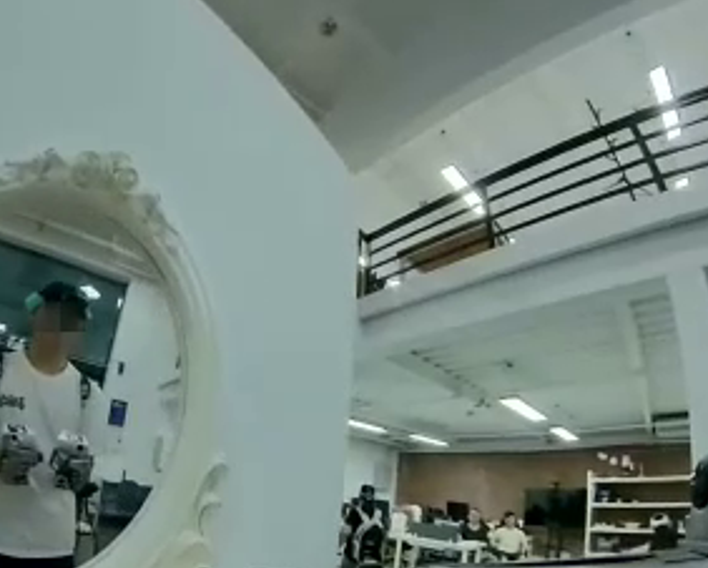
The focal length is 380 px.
Query: From this vantage point, how far off is point (601, 443) in meters?
Result: 5.18 m
Query: what depth is point (533, 272) at
Use meters.
Result: 2.58 m
Query: depth from camera for point (297, 340)
Use meters.
Result: 0.76 m
Query: How far away does point (99, 242) sit from the point where this was shot in meters?
Result: 0.51 m
Query: Checking: how far is point (187, 441) from my camera right now in meters?
Result: 0.49 m
Query: Along the viewing direction, how far away is point (563, 310) in meters?
Result: 2.51 m
